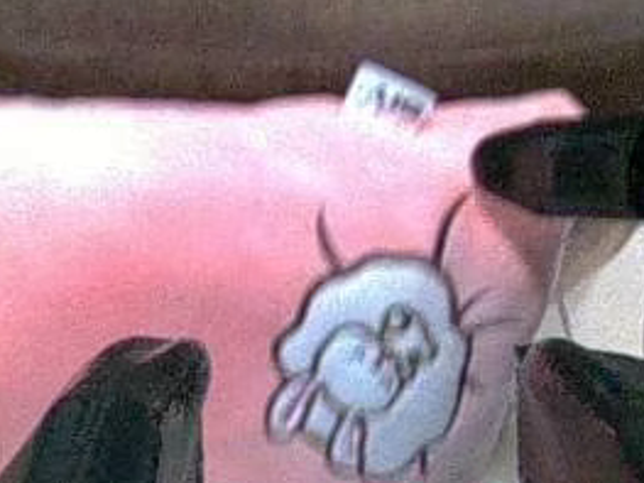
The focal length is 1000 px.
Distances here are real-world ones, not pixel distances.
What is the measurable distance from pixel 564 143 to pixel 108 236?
0.455ft

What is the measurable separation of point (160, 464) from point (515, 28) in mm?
327

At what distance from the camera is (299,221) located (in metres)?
0.31

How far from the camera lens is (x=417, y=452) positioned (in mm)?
355

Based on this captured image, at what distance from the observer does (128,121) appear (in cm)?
31.3

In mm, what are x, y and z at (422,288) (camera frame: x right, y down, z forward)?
(32, 15, 324)

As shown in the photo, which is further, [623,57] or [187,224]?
[623,57]

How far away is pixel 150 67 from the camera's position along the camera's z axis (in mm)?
345

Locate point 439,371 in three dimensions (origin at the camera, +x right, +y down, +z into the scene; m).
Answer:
(0.040, 0.044, 0.339)

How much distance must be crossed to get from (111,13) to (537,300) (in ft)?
0.57

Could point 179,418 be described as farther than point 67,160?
No

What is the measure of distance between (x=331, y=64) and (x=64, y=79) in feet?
0.31

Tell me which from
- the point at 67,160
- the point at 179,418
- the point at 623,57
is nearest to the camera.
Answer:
the point at 179,418

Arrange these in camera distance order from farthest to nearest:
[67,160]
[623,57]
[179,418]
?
[623,57] > [67,160] > [179,418]

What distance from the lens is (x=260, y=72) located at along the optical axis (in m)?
0.36

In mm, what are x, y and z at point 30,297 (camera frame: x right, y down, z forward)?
(-90, 18, 305)

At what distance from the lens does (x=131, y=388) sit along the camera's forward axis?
0.264 ft

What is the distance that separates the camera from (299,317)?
0.32m

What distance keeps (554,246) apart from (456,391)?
0.06m

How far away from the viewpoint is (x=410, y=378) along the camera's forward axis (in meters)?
0.34

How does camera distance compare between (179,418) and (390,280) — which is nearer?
(179,418)

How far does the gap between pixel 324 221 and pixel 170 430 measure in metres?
0.23

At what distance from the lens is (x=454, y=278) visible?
1.074 ft
